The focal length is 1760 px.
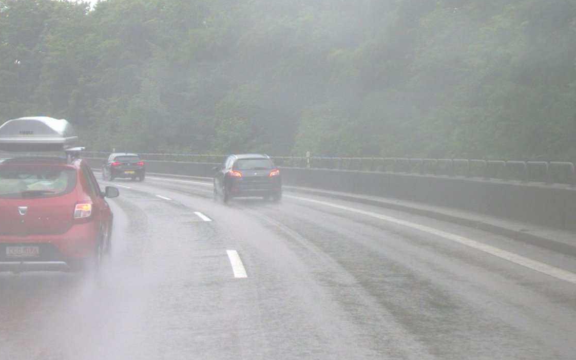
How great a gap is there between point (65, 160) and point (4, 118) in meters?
0.87

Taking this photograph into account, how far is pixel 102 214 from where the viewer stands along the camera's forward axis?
18.8 m

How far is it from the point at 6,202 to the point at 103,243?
1.12 m

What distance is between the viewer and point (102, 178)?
796 inches

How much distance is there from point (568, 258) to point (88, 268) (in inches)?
342

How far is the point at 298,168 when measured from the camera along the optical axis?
5263 centimetres

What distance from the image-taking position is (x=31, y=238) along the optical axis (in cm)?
1870

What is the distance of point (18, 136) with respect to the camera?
1889 cm

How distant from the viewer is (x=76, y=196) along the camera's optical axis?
18.8 metres

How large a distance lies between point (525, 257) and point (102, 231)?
27.6ft

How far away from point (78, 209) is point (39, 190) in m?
0.46

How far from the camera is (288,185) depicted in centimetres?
5234

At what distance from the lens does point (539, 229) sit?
2946 cm

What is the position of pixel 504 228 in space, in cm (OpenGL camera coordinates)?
(390, -86, -3190)

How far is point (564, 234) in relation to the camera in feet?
91.0

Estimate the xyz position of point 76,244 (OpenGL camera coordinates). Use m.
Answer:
(-2.26, -0.68, -18.73)

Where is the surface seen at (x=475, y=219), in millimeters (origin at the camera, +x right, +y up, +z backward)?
(3776, -777, -35545)

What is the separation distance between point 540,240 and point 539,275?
6639 millimetres
